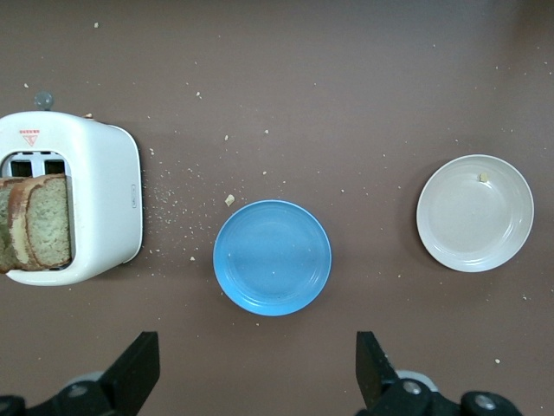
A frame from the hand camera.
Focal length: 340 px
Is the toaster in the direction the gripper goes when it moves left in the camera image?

yes

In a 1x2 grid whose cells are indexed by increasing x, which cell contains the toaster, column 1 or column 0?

column 0

